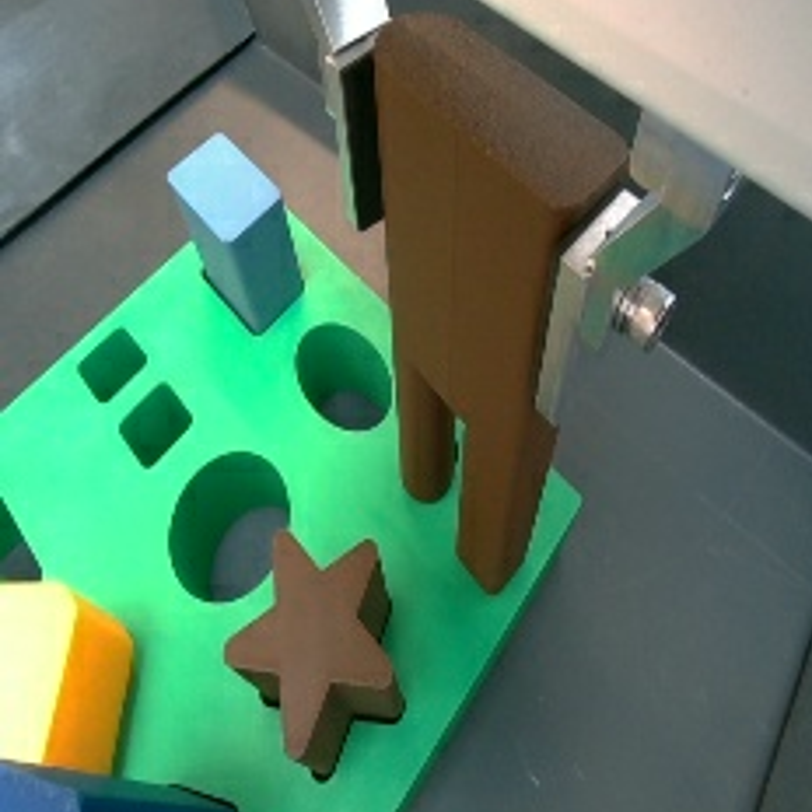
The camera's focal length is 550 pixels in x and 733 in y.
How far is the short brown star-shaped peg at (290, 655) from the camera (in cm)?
16.7
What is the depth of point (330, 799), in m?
0.197
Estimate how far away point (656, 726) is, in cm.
25.2
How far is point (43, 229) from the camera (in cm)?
37.3
